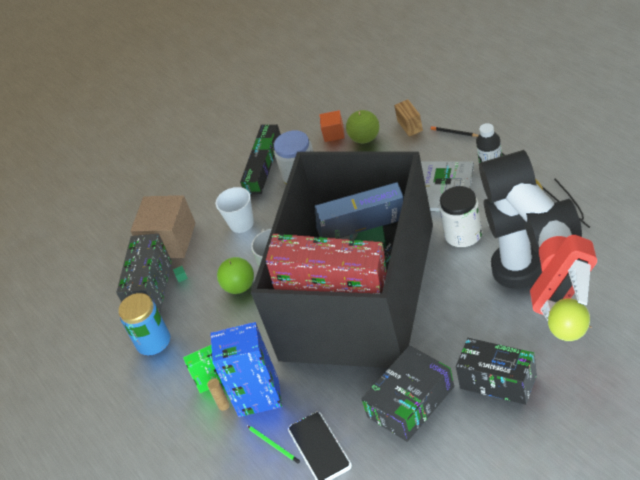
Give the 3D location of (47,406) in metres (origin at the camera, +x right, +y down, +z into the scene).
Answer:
(-0.561, 0.343, 2.204)

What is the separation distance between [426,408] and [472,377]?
10.2 centimetres

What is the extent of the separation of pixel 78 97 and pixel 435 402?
144.1cm

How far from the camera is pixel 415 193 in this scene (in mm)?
2141

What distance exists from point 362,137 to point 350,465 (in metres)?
0.85

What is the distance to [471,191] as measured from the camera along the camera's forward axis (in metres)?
2.21

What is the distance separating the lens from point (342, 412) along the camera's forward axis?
6.705 feet

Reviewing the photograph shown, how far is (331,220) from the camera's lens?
2082 millimetres

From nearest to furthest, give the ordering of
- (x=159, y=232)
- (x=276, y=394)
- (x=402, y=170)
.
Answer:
(x=276, y=394) < (x=402, y=170) < (x=159, y=232)

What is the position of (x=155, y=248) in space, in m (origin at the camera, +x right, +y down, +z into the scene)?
(-0.356, 0.018, 2.318)

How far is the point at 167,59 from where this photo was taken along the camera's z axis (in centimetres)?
294.4

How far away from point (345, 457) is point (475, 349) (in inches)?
12.28

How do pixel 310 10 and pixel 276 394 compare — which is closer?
pixel 276 394

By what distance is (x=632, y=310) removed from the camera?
2.06 metres

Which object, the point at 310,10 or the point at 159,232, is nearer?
the point at 159,232

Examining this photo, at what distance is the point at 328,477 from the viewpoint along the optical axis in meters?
1.95

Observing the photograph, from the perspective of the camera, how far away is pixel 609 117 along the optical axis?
7.980 feet

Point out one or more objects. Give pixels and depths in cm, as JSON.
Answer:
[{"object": "box", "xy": [326, 264], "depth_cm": 192.1}]
